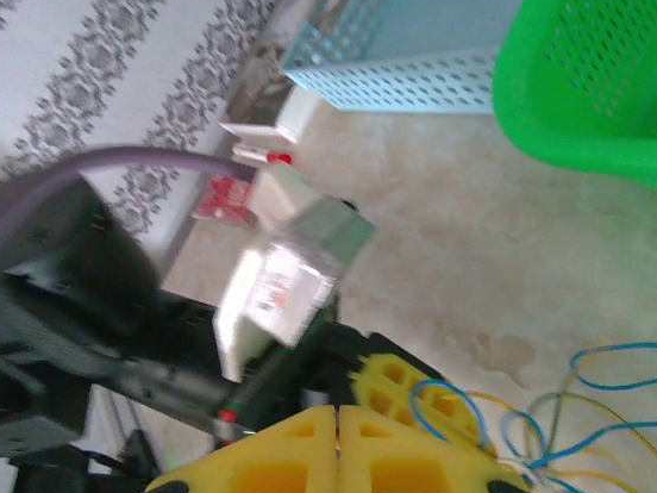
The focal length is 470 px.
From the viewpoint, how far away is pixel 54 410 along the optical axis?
0.696ft

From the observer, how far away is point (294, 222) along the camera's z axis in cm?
15.2

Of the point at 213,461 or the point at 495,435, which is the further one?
the point at 495,435

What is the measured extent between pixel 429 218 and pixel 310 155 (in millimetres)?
211

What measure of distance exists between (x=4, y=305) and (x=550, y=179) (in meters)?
0.305

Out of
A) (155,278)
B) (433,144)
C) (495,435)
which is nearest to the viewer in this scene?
(155,278)

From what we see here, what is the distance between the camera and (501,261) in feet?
1.014

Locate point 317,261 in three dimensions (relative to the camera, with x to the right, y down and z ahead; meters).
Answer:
(-0.003, 0.005, 0.145)

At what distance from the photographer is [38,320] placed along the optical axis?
0.557ft

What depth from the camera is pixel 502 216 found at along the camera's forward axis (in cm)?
32.2

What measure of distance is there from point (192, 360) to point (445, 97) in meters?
0.279

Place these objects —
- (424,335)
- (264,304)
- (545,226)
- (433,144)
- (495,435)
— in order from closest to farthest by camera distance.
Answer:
(264,304) < (495,435) < (545,226) < (424,335) < (433,144)

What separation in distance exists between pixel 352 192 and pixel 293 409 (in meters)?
0.303

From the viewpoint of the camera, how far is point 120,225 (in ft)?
0.617

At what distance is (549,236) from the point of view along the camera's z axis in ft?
0.959

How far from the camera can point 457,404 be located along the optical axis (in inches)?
7.53

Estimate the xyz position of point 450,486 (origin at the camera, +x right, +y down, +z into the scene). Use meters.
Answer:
(0.017, 0.033, 0.063)

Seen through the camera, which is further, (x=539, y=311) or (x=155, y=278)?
(x=539, y=311)

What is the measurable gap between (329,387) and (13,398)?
0.491 feet

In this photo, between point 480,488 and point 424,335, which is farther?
point 424,335

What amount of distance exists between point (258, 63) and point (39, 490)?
21.55 inches

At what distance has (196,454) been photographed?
1.519 feet

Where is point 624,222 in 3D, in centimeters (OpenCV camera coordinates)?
(16.9, -1.4, 26.3)
